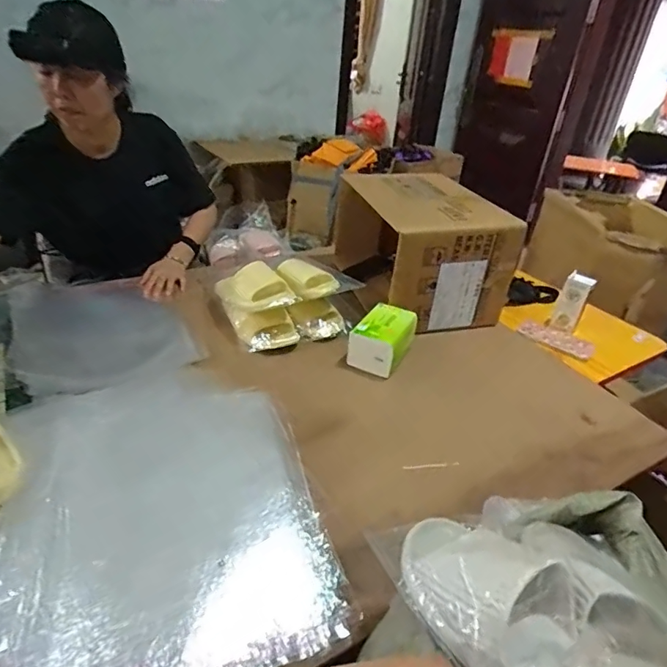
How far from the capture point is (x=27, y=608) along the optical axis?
46.7 cm

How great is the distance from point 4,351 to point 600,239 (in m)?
1.78

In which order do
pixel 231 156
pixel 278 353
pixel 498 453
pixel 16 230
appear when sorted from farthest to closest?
pixel 231 156 > pixel 16 230 > pixel 498 453 > pixel 278 353

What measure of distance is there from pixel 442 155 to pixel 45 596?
2.36 metres

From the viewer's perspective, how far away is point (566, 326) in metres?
1.07

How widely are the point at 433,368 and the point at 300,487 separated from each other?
0.46 m

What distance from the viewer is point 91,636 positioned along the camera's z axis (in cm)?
46.4

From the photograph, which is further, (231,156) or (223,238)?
(231,156)

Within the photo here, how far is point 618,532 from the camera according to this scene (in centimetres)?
54.1

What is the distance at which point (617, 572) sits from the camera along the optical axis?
0.50 meters

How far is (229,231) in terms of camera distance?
1511 mm

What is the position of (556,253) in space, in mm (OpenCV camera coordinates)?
(854, -307, 1812)

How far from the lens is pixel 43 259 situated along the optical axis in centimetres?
134.0

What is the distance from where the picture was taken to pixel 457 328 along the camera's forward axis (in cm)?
101.2

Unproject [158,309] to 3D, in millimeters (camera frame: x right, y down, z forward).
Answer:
(-369, -50, 1000)

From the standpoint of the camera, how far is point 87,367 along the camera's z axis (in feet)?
2.67

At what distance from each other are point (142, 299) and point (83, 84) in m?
0.42

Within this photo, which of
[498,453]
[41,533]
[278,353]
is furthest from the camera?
[498,453]

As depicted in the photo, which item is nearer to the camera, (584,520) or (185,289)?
(584,520)

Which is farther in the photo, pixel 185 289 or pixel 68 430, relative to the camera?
pixel 185 289

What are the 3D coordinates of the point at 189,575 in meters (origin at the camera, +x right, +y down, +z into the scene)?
(-0.161, 0.270, 0.528)

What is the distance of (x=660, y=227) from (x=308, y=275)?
1.66 metres

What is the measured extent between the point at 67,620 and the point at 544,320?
1054 millimetres
